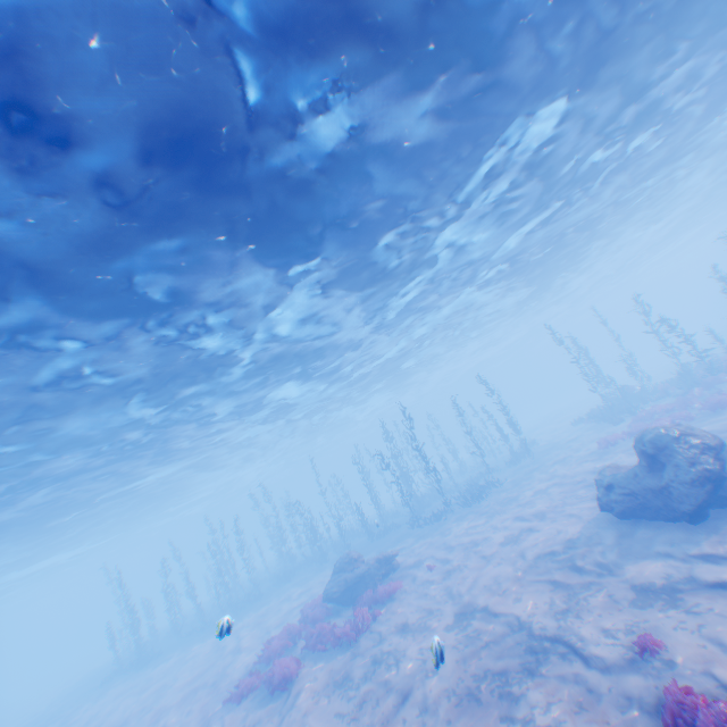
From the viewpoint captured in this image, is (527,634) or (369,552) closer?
(527,634)

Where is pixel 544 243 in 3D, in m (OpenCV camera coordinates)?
(12.10, -8.01, 24.28)

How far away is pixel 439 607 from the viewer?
12500mm

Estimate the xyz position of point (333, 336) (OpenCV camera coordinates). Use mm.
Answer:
(-1773, -1572, 21406)

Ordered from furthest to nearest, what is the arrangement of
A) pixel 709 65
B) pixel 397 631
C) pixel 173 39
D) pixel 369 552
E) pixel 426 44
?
pixel 369 552, pixel 709 65, pixel 397 631, pixel 426 44, pixel 173 39

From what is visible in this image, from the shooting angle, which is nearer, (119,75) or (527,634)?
(119,75)

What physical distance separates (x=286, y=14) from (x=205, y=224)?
4980 mm

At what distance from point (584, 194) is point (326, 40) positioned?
1847 cm

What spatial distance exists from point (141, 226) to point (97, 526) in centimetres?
4310

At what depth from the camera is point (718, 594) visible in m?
7.14

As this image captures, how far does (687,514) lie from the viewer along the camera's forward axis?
9.70 metres

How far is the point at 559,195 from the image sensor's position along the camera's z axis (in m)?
18.6

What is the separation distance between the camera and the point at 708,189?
31906mm

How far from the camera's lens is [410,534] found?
80.6 ft

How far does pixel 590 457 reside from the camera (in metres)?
20.8

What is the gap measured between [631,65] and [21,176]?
17264 mm

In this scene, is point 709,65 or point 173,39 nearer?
point 173,39

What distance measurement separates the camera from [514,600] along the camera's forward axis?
1058 cm

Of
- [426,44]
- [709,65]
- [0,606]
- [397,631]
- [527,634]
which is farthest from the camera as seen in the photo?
[0,606]

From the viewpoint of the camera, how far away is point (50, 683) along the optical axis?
43.7 meters

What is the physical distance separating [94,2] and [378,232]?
31.8 feet

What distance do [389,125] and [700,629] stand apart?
501 inches

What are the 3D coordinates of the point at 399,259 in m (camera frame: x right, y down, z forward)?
(1.63, -4.74, 16.59)
